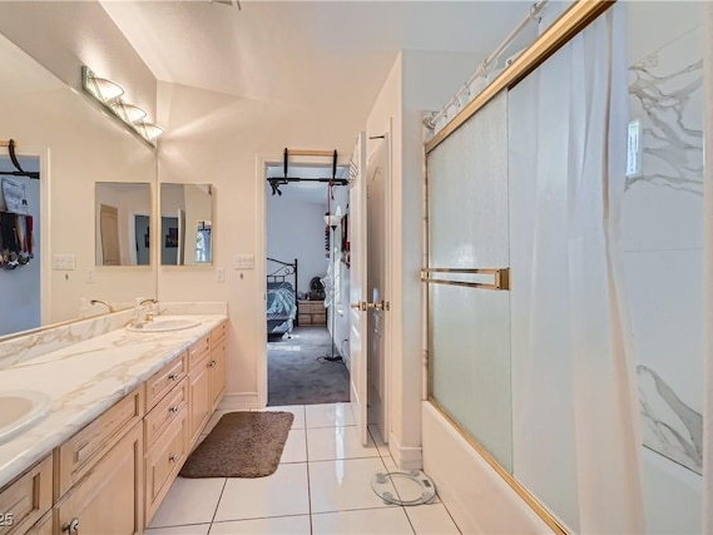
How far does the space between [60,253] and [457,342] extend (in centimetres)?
200

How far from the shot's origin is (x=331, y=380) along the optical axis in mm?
3402

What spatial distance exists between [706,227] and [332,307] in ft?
15.2

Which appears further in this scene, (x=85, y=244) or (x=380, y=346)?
(x=380, y=346)

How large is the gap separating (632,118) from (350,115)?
1850 mm

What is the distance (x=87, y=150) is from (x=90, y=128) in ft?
0.47

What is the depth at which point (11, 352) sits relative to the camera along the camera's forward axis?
3.96ft

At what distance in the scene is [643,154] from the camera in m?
1.33

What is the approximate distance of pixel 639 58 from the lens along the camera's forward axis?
1320 millimetres

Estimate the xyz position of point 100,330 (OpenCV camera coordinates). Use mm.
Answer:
(-1492, 365, 1815)

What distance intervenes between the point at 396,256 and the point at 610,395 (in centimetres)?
128

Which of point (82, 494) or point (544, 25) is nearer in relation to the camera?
point (82, 494)

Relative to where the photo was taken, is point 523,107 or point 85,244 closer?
point 523,107

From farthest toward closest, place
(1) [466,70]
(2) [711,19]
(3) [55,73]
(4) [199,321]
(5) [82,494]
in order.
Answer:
1. (4) [199,321]
2. (1) [466,70]
3. (3) [55,73]
4. (5) [82,494]
5. (2) [711,19]

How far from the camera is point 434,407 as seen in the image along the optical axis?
1.79 meters

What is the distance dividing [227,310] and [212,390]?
648mm

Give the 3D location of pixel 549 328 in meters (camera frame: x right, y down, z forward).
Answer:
(0.63, 0.20, 1.08)

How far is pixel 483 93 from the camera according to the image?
1.39 meters

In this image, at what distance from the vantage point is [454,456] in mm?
1540

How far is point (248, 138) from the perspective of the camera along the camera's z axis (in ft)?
8.60

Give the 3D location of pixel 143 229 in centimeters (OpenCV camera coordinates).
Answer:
(-165, -29, 242)

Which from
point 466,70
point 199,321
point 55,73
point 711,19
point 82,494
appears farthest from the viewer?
point 199,321

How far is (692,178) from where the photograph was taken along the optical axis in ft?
3.97
